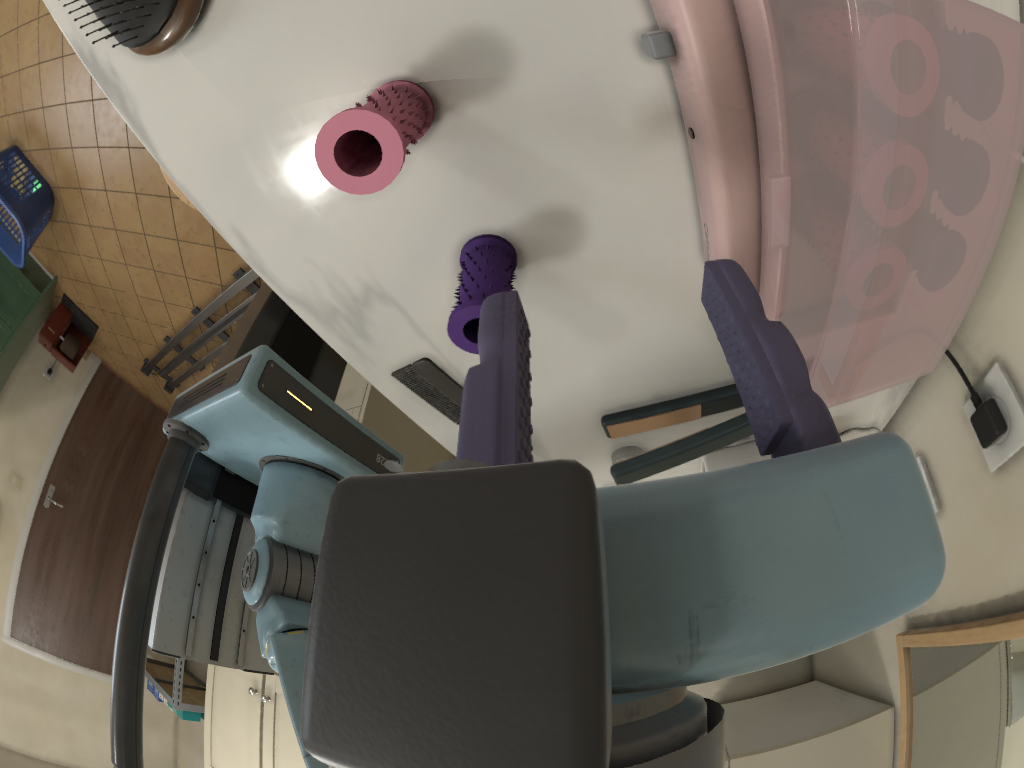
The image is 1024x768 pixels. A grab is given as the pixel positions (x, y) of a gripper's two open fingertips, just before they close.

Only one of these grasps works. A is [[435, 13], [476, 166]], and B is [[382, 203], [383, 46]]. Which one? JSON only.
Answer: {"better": "B", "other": "slips"}

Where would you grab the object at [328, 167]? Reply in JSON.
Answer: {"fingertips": [[335, 87], [428, 172]]}

